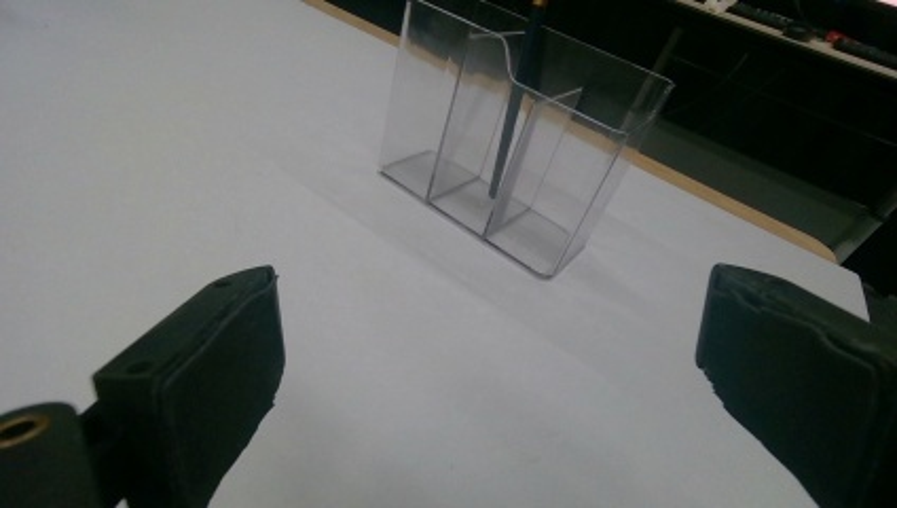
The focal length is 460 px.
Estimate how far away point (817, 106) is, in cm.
140.0
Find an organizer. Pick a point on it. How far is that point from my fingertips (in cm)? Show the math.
Where the fingertips would meet: at (484, 280), depth ≈ 11.2 cm
Organizer: at (593, 98), depth ≈ 24.7 cm
Forward = object depth - fingertip depth = 24.7 - 11.2 = 13.5 cm
Right of the fingertips ≈ 7.0 cm
Down from the fingertips ≈ -9.0 cm
Total distance = sqrt(forward^2 + right^2 + down^2) = sqrt(13.5^2 + 7.0^2 + (-9.0)^2) = 17.7 cm
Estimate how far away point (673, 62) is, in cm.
154.5
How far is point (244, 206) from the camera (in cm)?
23.0
